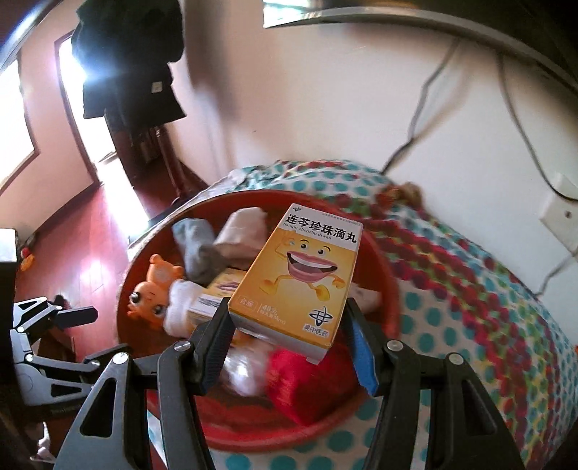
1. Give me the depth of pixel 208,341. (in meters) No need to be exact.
about 0.08 meters
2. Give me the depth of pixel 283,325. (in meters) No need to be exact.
about 0.09 meters
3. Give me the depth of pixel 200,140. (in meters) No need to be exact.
about 1.08 meters
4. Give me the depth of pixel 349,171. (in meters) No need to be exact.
about 0.38 meters
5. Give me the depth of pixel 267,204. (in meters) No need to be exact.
about 0.33 meters
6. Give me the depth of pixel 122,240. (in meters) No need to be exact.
about 1.21 meters
